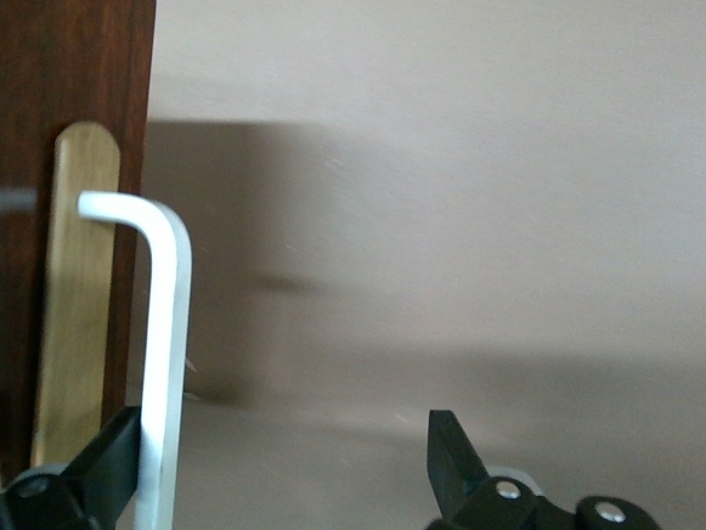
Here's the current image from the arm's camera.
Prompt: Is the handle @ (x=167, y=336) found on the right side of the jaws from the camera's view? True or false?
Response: False

